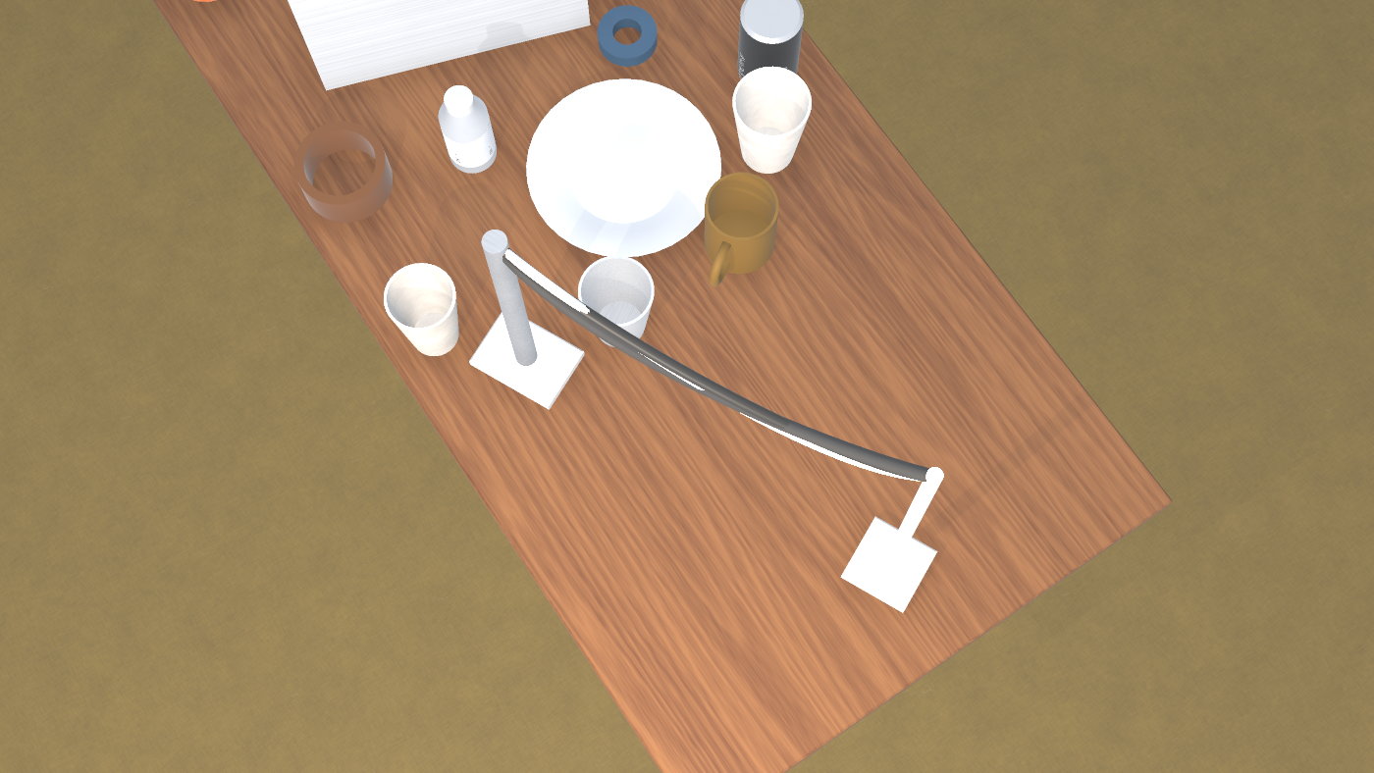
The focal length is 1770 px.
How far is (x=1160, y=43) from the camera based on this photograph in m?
2.948

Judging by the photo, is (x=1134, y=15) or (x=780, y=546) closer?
(x=780, y=546)

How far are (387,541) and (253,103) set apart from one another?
93.3 cm

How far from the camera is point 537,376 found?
1.827 m

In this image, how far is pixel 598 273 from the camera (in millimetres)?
1794

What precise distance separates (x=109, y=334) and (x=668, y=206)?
127.5 centimetres

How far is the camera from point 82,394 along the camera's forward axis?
9.076ft

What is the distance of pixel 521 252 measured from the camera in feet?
6.183

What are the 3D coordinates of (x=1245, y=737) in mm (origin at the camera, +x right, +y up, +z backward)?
(822, -516, -2602)

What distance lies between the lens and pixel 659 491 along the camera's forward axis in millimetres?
1805

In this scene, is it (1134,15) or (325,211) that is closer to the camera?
(325,211)

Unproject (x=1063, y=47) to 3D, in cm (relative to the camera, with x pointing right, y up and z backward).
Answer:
(62.7, 56.5, -294.6)

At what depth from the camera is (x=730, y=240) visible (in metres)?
1.793

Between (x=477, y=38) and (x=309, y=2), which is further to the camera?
(x=477, y=38)

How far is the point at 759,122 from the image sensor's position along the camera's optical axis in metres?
1.912

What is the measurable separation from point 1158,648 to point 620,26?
1302mm

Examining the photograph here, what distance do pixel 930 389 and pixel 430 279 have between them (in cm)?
52.7
